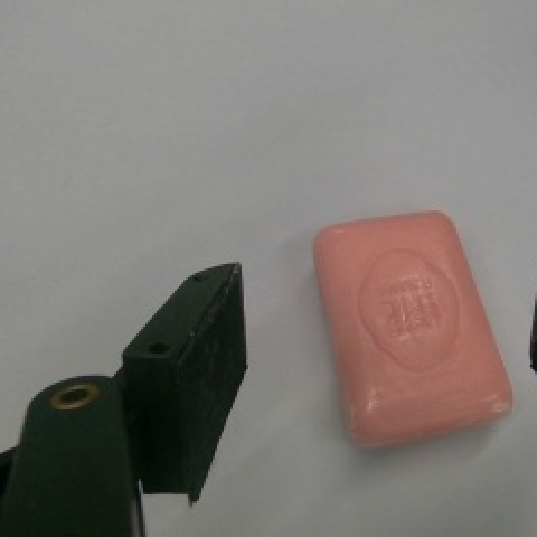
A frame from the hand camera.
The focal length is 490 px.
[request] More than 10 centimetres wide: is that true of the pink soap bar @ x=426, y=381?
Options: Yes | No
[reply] No
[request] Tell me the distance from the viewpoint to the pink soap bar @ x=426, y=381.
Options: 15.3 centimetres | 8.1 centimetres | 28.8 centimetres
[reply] 15.3 centimetres
